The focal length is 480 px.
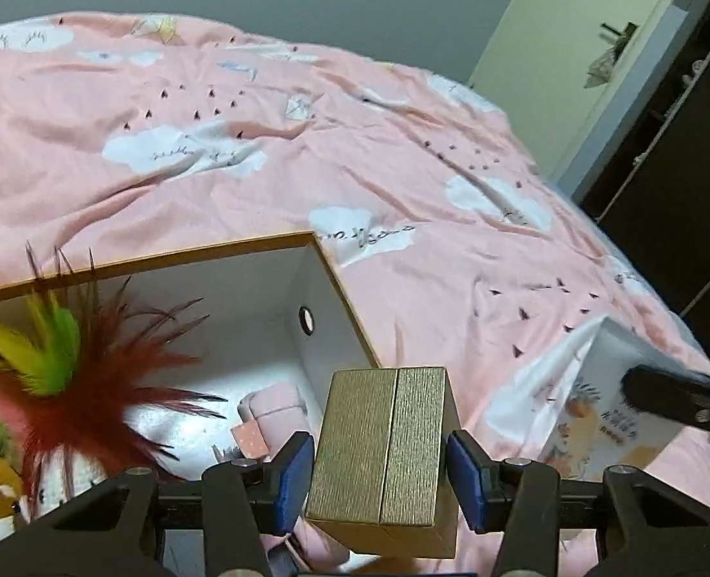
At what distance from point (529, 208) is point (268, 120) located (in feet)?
1.483

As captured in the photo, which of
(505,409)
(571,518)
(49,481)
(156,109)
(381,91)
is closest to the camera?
(571,518)

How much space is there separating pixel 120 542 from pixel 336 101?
0.963 meters

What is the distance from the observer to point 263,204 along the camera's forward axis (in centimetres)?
57.9

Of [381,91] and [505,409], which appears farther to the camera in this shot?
[381,91]

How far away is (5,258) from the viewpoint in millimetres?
365

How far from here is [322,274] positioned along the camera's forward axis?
33.2 cm

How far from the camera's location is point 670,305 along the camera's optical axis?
1.741 meters

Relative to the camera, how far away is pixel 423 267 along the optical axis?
1.663 feet

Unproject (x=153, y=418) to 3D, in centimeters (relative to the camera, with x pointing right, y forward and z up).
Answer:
(-13.2, 28.6, -8.2)

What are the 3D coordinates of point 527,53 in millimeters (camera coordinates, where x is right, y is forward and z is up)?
(882, 2203, 1254)

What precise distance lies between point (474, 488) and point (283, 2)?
7.244 ft

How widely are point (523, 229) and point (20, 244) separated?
2.194 ft

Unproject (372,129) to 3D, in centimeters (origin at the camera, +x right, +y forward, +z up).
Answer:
(3.1, 88.3, 30.2)

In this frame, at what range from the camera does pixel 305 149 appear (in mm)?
738

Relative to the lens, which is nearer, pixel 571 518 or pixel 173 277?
pixel 571 518

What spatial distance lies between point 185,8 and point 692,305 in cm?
242.5

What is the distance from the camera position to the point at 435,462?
132 millimetres

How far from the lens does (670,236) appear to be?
172.3cm

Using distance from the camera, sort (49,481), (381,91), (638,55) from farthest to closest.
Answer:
(638,55) → (381,91) → (49,481)

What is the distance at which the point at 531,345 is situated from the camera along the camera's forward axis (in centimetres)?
46.3

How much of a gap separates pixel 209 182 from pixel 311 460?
0.491 meters

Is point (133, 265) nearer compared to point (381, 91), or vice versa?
point (133, 265)
